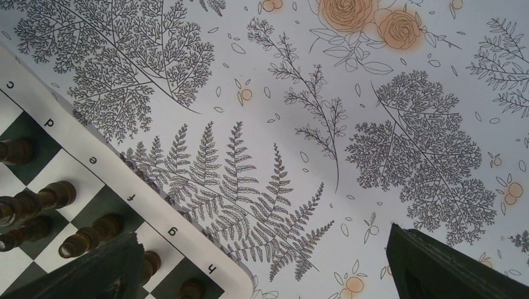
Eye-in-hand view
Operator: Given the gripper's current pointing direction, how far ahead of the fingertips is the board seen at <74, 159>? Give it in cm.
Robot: About 8.7 centimeters
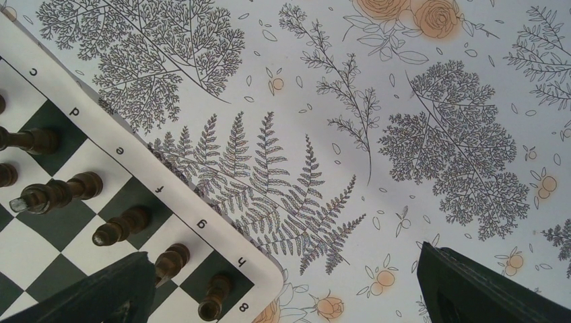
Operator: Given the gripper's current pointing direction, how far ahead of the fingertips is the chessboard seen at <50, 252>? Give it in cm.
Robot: About 7.5 centimeters
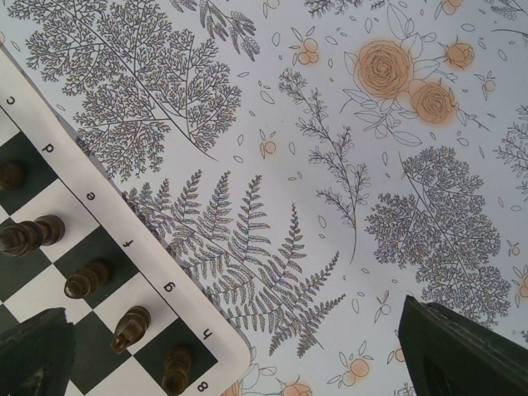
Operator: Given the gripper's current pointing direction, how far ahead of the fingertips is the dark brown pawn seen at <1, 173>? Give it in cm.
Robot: About 10.8 centimeters
